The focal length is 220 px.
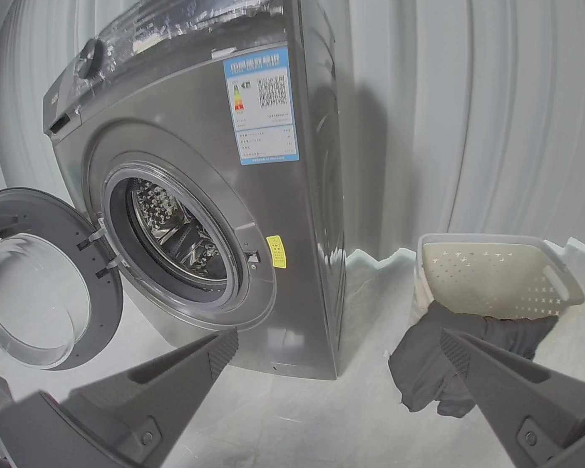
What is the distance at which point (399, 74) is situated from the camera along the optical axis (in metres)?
0.510

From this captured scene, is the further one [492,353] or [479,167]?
[479,167]

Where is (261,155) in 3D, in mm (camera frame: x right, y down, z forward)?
(-34, -83, 224)

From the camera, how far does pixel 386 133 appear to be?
60.2 centimetres

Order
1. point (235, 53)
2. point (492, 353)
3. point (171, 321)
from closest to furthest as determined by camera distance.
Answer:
point (492, 353) < point (235, 53) < point (171, 321)

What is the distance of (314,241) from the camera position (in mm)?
275

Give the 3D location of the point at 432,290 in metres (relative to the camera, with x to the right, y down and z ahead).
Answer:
(0.407, 0.174, 0.550)

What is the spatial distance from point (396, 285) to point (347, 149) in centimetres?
55.6

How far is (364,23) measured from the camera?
18.34 inches

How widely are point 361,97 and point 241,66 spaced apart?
1.929ft

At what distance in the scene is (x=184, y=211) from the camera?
2.424 ft

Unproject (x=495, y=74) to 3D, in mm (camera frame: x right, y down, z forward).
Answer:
(637, -527, 401)

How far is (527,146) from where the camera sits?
0.475m

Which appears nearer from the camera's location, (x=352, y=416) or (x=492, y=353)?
(x=492, y=353)

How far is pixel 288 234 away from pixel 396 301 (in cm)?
64.0

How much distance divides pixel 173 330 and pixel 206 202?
511 mm

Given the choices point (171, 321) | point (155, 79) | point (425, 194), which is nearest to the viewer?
point (155, 79)

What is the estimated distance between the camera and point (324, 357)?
453 mm

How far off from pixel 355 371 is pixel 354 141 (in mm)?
746

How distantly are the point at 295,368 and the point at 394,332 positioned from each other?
0.341m

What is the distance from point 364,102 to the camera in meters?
0.611

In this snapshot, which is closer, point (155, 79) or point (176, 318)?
point (155, 79)

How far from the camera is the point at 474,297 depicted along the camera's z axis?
0.511 m
